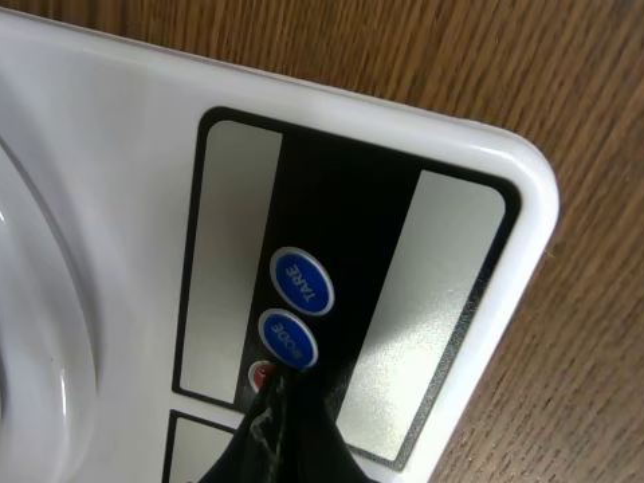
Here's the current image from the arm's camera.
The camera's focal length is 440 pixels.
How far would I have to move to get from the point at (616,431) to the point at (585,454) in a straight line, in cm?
Roughly 0.9 cm
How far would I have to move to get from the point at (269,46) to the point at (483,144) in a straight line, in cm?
Roughly 4.8 cm
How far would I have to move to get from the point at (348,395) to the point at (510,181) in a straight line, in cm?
Roughly 5.4 cm
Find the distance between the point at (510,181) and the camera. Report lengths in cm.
Roughly 7.2 cm
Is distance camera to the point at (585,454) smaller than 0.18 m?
Yes
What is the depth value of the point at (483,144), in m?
Roughly 0.071 m
